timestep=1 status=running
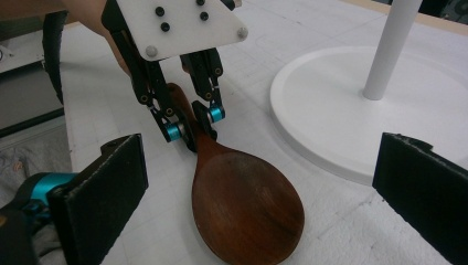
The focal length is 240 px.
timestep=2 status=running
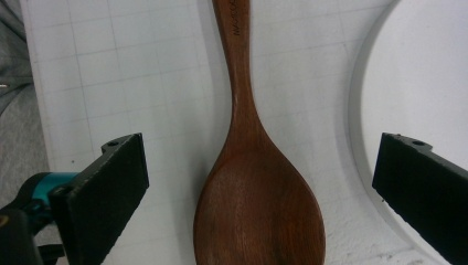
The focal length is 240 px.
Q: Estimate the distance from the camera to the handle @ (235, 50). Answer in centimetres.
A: Around 13.6 cm.
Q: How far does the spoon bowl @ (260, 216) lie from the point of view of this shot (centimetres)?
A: Around 13.5 cm.
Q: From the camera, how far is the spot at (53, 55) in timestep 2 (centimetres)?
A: Around 14.4 cm.
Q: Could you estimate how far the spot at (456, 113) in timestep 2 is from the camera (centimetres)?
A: Around 14.6 cm.
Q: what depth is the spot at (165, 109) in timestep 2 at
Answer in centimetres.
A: Around 14.6 cm.
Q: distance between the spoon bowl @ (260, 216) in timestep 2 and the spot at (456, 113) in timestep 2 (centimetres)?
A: Around 13.6 cm.
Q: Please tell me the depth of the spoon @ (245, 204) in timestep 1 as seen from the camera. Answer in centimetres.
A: Around 16.6 cm.
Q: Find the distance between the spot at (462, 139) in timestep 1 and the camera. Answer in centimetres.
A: Around 19.9 cm.
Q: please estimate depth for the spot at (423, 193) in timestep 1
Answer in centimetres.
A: Around 7.3 cm.
